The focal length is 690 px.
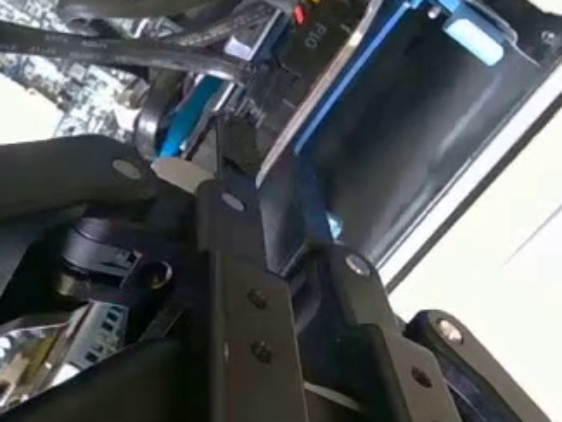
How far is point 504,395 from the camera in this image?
0.105 meters

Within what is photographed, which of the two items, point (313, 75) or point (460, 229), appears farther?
point (460, 229)

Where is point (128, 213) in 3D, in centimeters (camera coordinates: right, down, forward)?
(-2.3, 0.0, 10.4)

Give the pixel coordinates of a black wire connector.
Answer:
[301, 44]

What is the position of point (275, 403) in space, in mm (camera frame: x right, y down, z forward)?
(-1, 21, 76)

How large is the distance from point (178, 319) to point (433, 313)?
44mm

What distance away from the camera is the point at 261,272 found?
0.098 meters

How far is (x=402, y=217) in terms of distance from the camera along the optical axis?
8.98 inches

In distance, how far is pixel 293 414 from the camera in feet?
0.250

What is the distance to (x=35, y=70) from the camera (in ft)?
1.118

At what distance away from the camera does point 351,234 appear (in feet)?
0.841

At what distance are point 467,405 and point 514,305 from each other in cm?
31.7

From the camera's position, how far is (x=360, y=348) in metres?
0.098

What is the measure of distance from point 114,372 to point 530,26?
0.505 ft

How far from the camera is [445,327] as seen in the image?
11.6 centimetres

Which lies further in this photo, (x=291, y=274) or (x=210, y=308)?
(x=291, y=274)

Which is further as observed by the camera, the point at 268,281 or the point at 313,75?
the point at 313,75

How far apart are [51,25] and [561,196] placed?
0.279 meters
